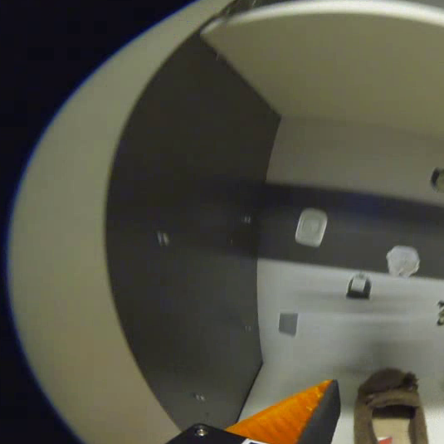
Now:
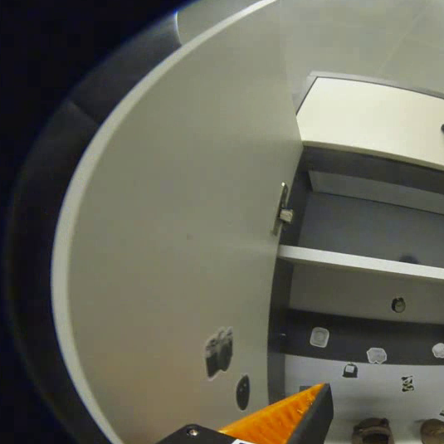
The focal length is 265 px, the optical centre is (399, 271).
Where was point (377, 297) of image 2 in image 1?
[409, 166]
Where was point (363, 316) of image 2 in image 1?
[386, 194]
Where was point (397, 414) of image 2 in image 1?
[428, 363]
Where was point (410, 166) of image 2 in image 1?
out of view
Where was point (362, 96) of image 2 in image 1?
out of view
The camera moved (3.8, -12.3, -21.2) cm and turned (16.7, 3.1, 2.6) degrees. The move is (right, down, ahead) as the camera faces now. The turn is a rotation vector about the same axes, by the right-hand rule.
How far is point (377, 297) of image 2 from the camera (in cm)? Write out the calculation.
Same point in image 1: (409, 166)
Lens distortion: too large to triangulate
Estimated depth ≈ 56.6 cm
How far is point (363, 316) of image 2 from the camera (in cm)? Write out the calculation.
Same point in image 1: (386, 194)
Lens distortion: too large to triangulate
Estimated depth ≈ 56.1 cm
